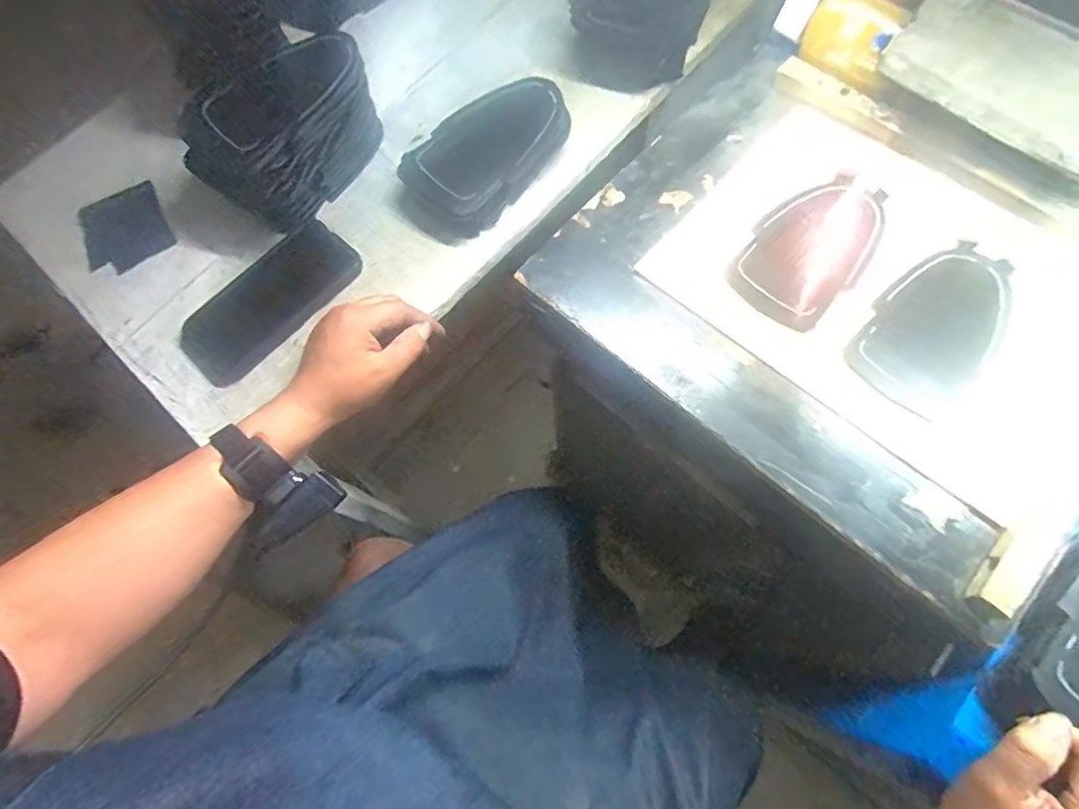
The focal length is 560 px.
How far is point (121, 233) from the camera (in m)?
0.571
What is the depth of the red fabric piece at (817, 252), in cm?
48.6
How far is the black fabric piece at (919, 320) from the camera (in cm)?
45.4
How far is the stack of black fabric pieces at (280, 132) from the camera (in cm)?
52.2
